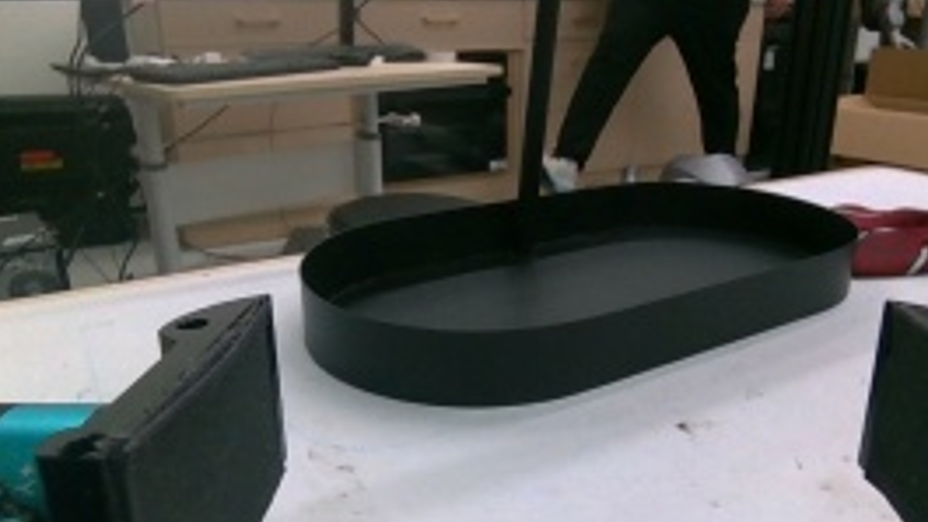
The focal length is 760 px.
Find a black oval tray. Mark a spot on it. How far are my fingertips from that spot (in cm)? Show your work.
Where the fingertips would meet: at (562, 355), depth: about 11.4 cm
Black oval tray: at (506, 303), depth: about 37.3 cm
Ahead = object depth - fingertip depth = 37.3 - 11.4 = 25.9 cm
Right of the fingertips: about -0.6 cm
Down from the fingertips: about -0.9 cm
Distance = sqrt(ahead^2 + right^2 + down^2) = sqrt(25.9^2 + (-0.6)^2 + (-0.9)^2) = 25.9 cm
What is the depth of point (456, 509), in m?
0.224
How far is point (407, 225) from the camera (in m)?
0.397
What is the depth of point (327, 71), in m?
1.606
